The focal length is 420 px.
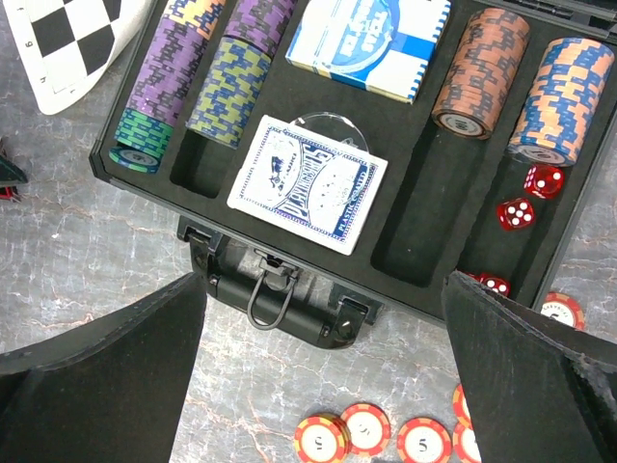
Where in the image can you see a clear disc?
(330, 124)

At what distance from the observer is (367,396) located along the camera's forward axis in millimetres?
317

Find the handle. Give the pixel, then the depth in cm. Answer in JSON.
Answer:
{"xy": [266, 290], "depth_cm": 31.9}

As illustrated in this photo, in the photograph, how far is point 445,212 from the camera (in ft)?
0.92

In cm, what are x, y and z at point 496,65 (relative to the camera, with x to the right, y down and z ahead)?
(11.2, -9.9, 24.2)

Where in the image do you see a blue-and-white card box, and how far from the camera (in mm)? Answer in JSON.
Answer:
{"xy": [369, 33], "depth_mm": 263}

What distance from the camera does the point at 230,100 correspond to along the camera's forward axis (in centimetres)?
28.1

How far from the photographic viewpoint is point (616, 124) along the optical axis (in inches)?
9.46

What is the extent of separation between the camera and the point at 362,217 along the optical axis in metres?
0.27

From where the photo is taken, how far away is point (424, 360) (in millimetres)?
309

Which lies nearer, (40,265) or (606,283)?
(606,283)

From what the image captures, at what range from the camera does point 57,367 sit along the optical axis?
0.07 metres

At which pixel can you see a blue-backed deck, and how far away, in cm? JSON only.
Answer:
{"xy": [309, 184], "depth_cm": 27.0}

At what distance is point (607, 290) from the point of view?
0.28m

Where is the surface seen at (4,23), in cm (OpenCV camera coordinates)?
(-29.0, -19.8, 40.9)

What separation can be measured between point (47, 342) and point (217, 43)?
0.867ft

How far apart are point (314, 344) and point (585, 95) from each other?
239 mm

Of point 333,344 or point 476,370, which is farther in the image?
point 333,344

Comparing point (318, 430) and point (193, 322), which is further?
point (318, 430)

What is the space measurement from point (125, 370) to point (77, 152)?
352 millimetres

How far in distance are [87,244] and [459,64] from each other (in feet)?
1.10
